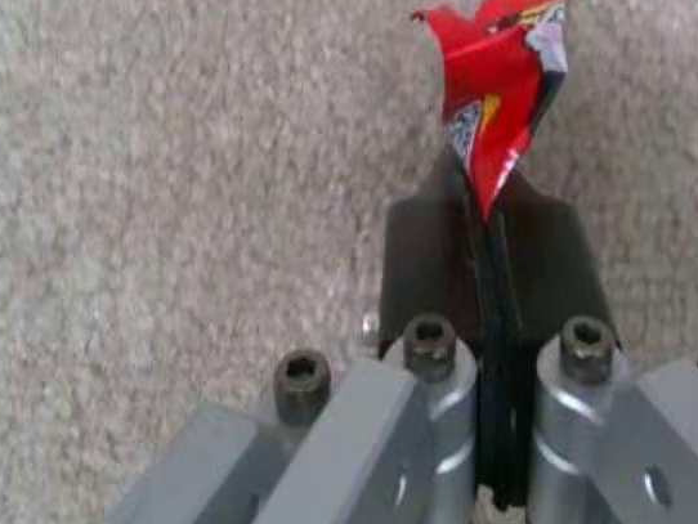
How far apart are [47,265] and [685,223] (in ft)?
0.47

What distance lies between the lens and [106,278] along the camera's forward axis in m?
0.14

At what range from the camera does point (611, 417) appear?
8.7 cm

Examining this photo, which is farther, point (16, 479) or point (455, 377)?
point (16, 479)

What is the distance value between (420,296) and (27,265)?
8.9 centimetres

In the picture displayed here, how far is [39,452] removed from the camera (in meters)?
0.14

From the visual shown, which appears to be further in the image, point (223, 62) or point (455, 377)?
point (223, 62)

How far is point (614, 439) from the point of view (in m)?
0.09

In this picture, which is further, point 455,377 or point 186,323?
point 186,323

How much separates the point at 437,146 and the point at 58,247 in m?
0.09

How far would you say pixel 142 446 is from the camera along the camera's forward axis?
0.455 feet

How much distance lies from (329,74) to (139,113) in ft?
0.14

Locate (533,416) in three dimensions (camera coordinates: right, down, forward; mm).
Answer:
(29, 18, 97)

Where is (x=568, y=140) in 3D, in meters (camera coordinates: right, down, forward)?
(0.052, -0.021, 0.142)

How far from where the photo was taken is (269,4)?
146 millimetres

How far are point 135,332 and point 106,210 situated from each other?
2.1cm

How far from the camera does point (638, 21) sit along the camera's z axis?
5.66 inches

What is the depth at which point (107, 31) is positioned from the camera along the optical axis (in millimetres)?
146

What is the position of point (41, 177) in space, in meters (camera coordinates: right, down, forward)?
(-0.067, -0.014, 0.143)

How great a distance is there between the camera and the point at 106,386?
140 mm

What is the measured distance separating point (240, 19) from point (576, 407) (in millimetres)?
99
